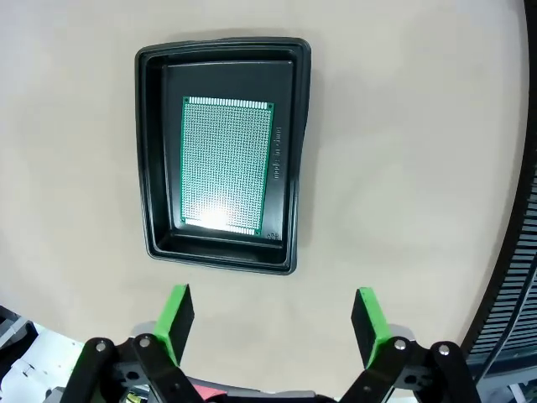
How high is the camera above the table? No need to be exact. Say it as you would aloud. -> twenty-five centimetres
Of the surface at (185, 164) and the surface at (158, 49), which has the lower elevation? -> the surface at (185, 164)
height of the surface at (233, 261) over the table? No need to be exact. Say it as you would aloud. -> three centimetres
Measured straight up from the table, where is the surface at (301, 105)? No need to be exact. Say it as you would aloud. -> three centimetres
